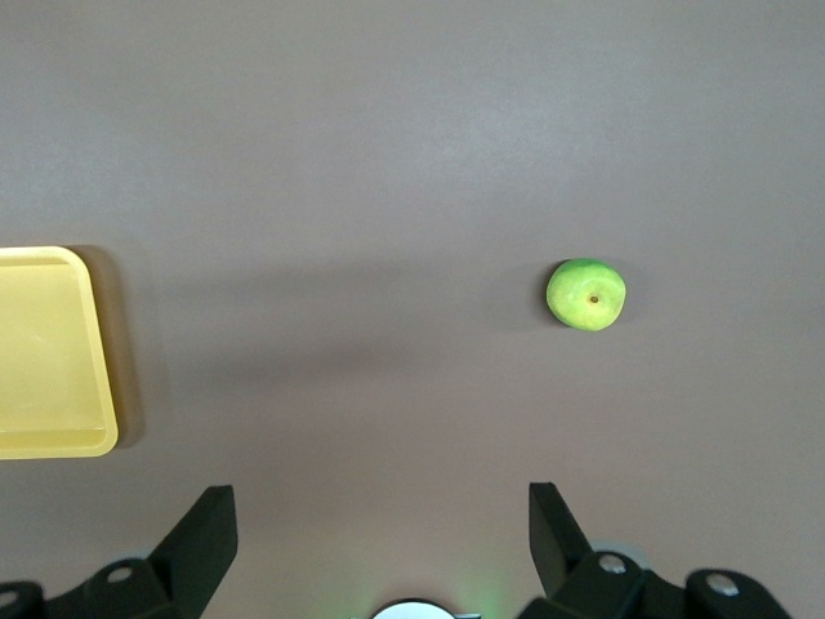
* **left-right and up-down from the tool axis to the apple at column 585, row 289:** Right 19.5 cm, then up 4.0 cm
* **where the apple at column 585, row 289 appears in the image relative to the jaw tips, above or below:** Above
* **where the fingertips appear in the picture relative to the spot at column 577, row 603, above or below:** Above
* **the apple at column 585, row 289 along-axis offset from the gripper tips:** 37.1 cm
